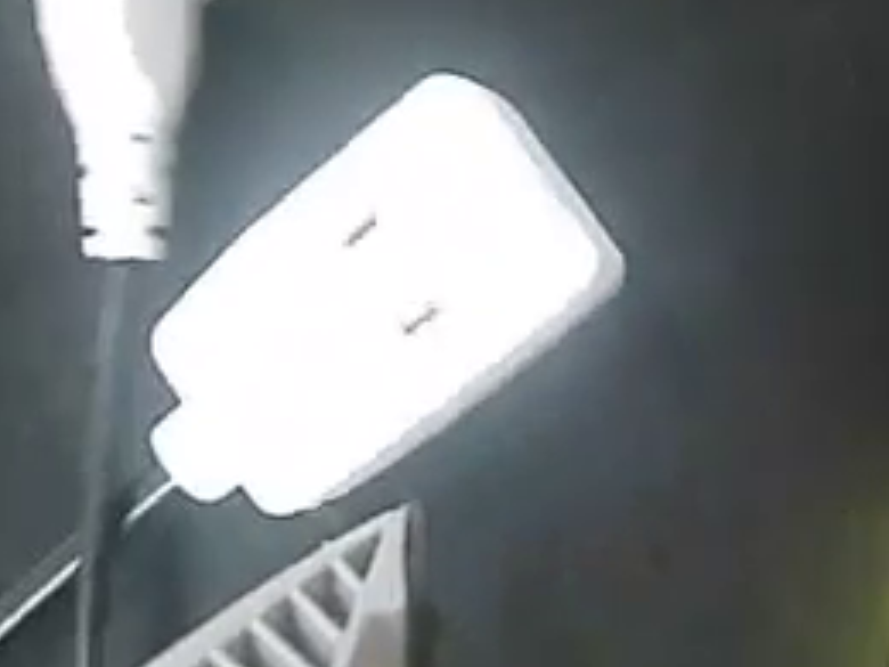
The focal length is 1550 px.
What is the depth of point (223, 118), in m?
0.20
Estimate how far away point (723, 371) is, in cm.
18.5
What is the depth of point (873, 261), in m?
0.18
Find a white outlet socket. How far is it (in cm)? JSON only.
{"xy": [388, 292], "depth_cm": 17.2}
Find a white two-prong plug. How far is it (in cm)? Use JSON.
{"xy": [114, 22], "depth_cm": 18.3}
